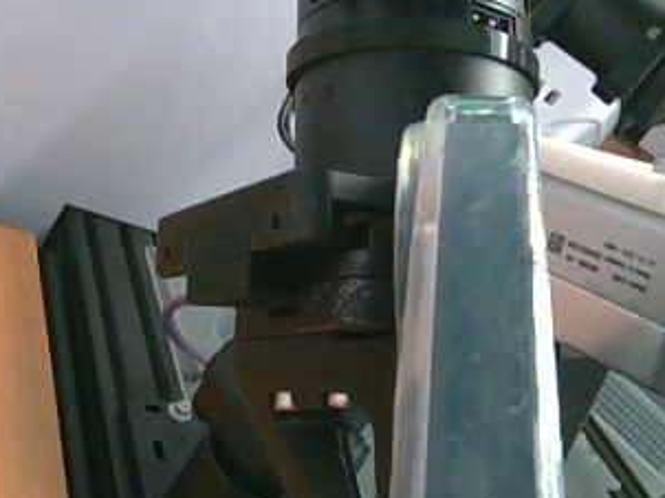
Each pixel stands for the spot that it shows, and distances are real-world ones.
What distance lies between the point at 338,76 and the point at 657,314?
95 mm

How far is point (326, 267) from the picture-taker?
6.69 inches

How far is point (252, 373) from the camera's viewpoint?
0.198m

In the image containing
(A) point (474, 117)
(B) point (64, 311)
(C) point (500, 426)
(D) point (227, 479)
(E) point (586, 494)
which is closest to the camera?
(C) point (500, 426)

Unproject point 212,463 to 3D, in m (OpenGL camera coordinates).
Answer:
(-0.061, -0.111, -0.462)

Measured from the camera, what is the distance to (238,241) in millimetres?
179

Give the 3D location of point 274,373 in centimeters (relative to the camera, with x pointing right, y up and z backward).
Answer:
(-1.2, -2.7, -19.2)

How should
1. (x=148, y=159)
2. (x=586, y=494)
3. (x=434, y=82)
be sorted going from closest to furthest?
1. (x=434, y=82)
2. (x=148, y=159)
3. (x=586, y=494)

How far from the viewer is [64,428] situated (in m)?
0.533

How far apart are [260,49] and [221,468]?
35.8 centimetres

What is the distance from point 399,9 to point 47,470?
39.2 cm

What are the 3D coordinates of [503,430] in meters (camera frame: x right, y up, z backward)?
(0.013, -0.014, -0.066)

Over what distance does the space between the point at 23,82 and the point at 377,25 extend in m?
0.520

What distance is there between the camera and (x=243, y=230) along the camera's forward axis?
6.96 inches

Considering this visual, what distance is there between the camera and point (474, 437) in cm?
6.6

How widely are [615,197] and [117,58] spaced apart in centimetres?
57.9

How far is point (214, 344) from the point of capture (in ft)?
2.209

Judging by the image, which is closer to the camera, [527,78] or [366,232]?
[366,232]

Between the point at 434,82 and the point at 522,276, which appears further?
the point at 434,82

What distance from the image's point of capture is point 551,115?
0.419 metres

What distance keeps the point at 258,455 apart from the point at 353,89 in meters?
0.282

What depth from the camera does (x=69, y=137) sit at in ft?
2.254

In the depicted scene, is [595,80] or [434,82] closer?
[434,82]
